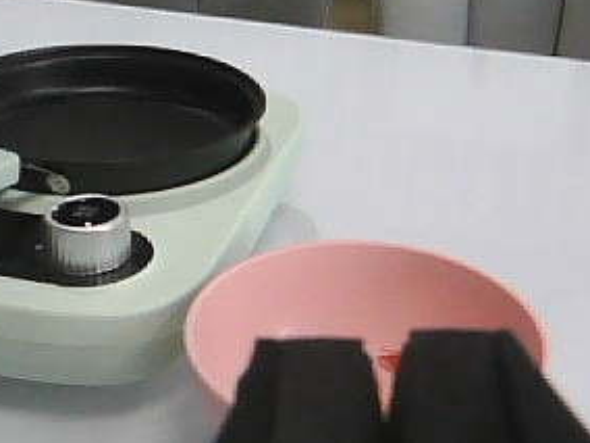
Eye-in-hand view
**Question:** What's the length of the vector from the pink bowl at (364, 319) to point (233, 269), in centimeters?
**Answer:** 6.4

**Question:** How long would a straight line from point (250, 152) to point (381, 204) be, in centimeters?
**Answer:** 12.4

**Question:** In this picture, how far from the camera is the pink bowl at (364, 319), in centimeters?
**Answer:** 43.1

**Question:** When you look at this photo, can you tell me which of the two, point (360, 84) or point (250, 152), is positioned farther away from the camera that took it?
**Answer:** point (360, 84)

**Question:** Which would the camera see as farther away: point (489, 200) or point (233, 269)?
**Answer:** point (489, 200)

